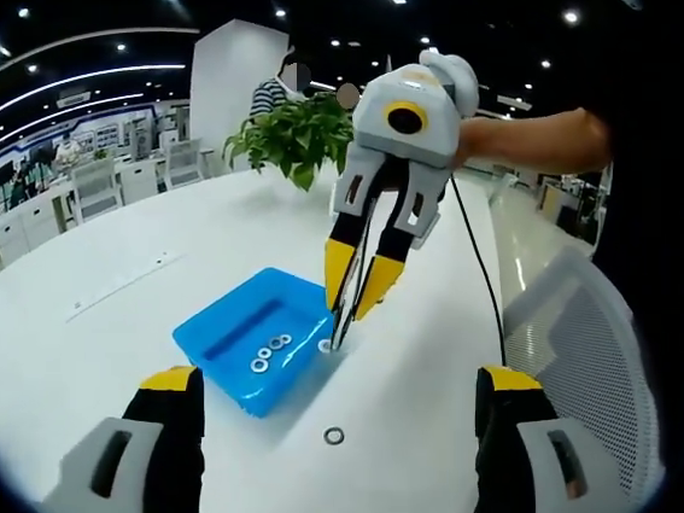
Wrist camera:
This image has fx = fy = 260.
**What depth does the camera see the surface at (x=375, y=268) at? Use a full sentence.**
The estimated depth of the surface at (x=375, y=268) from the camera is 0.167 meters.

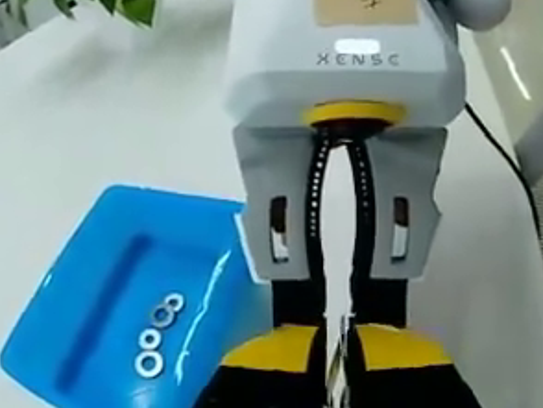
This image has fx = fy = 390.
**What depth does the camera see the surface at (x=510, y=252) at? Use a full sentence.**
The estimated depth of the surface at (x=510, y=252) from the camera is 0.260 meters.

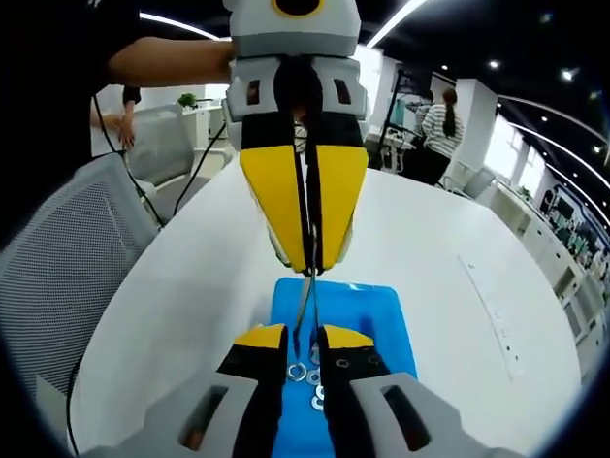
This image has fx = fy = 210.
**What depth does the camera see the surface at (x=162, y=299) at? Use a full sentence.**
The estimated depth of the surface at (x=162, y=299) from the camera is 0.189 meters.

